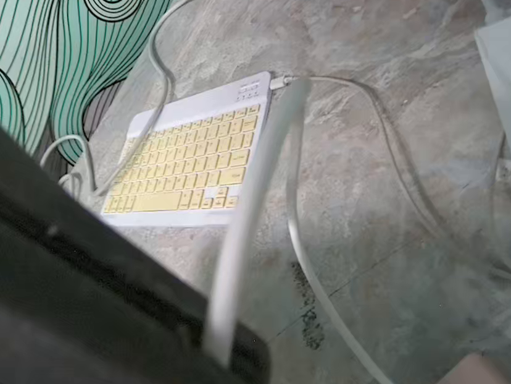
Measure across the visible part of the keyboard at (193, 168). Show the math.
Actual size ≈ 18.0 cm
Opposite edges: (155, 226), (257, 74)
Size in pixels = sqrt((257 - 155)^2 + (226 - 74)^2) = 183 px
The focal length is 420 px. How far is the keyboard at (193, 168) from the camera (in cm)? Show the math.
Distance = focal length * actual size / size in pixels = 420 * 18.0 / 183 = 41.3 cm
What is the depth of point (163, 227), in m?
0.429
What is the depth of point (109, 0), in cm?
70.1
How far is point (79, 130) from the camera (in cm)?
72.8
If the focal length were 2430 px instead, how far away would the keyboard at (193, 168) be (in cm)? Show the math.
Distance = focal length * actual size / size in pixels = 2430 * 18.0 / 183 = 239.0 cm
